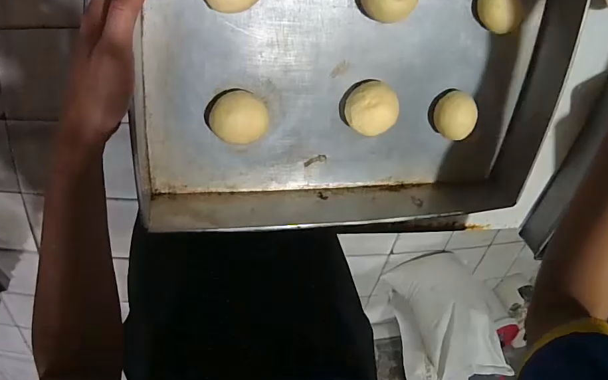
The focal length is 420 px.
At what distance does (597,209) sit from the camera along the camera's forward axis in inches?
12.05

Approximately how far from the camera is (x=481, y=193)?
49.9cm

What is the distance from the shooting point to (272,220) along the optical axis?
40.6cm

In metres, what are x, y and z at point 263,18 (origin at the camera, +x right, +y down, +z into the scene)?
(-0.035, -0.146, 0.332)

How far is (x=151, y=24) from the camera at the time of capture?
1.006 ft

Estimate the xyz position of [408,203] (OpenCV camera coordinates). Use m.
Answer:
(0.119, 0.016, 0.464)

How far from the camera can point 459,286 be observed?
1.718 m

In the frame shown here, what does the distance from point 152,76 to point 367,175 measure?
0.257 m

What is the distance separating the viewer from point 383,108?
1.270 feet

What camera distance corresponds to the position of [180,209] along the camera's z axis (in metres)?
0.397

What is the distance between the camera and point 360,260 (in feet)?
6.136

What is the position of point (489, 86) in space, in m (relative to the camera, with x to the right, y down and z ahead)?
(0.222, -0.119, 0.447)

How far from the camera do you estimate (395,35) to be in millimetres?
375
